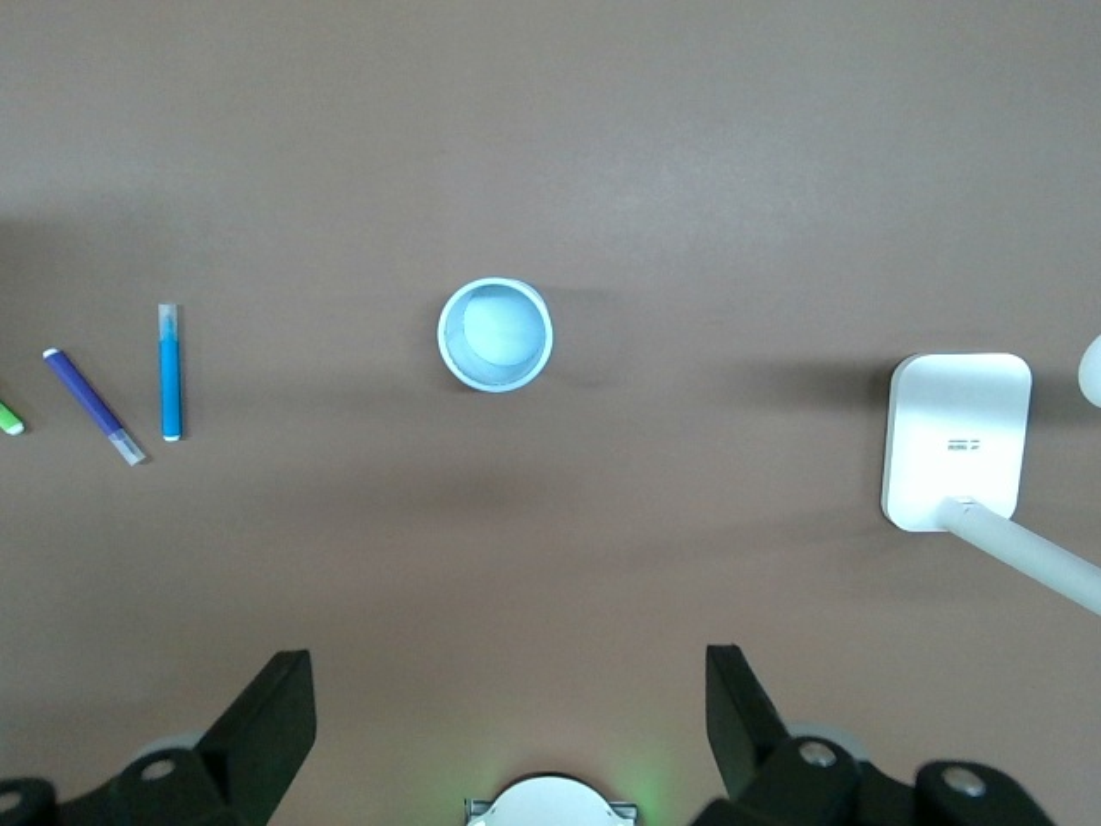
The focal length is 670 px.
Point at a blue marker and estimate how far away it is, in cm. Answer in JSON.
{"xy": [59, 362], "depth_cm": 63.0}
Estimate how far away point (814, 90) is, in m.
0.567
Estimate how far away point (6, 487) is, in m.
0.670
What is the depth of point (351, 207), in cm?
60.1
